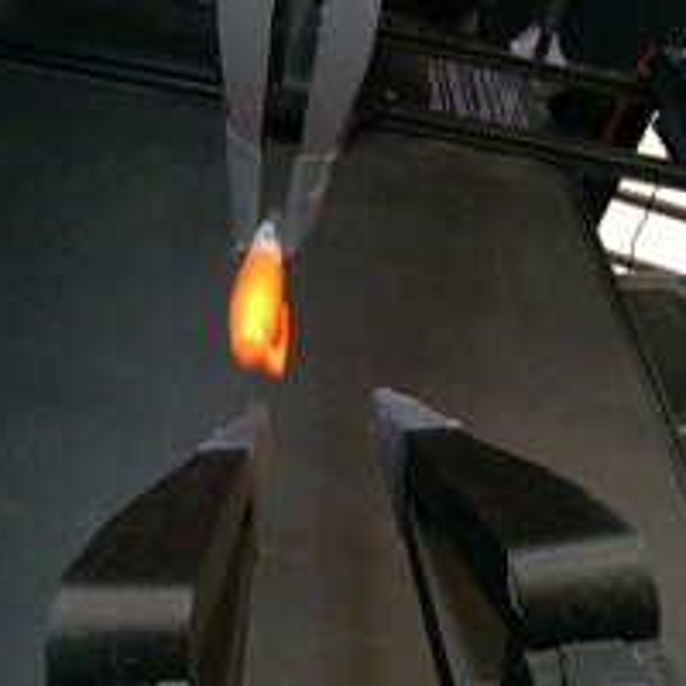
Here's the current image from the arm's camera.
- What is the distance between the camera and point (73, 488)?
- 32.5 centimeters.
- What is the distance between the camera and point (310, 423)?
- 39.0 centimeters.
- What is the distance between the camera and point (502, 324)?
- 49.0 centimeters.
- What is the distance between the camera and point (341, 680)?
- 30.4 centimeters.
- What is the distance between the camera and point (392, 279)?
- 48.9 centimeters.
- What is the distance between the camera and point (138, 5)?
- 65.5 centimeters.
